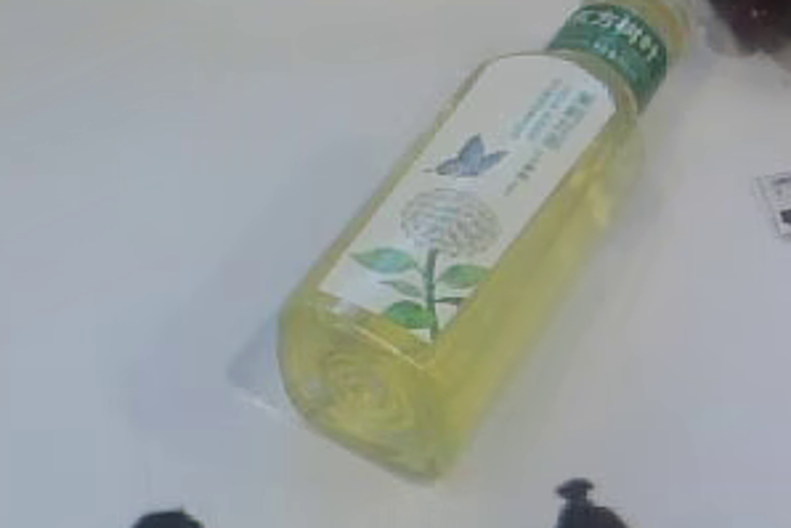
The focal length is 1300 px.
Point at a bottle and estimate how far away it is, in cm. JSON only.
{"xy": [407, 330], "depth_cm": 35.5}
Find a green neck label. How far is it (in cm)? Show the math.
Location: (601, 30)
Edges: (571, 18), (662, 78)
Apparent size = √((662 - 571)² + (78 - 18)²) = 109 px
True size ≈ 3.7 cm
Depth = focal length · true size / apparent size = 1300 · 3.7 / 109 = 44.1 cm
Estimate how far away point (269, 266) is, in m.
0.449
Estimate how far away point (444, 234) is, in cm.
37.5
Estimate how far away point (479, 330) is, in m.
0.365
